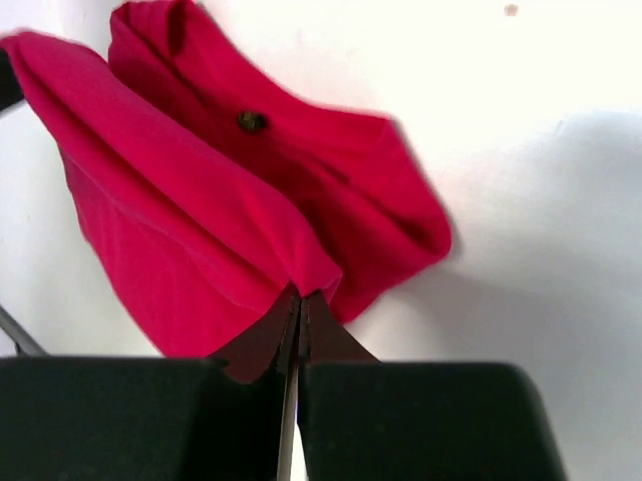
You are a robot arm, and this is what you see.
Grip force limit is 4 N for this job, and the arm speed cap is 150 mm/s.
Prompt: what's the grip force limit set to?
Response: 4 N

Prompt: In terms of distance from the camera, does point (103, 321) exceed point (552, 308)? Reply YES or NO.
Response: YES.

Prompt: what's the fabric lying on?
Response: The fabric is on a pale, smooth surface.

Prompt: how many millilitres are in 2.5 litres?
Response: 2500 ml

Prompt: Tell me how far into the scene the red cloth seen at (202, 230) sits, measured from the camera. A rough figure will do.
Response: 16 cm.

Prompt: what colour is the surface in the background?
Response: It's white, with some greyish shadow on it.

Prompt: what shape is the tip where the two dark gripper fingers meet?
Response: Pointed, like a triangle

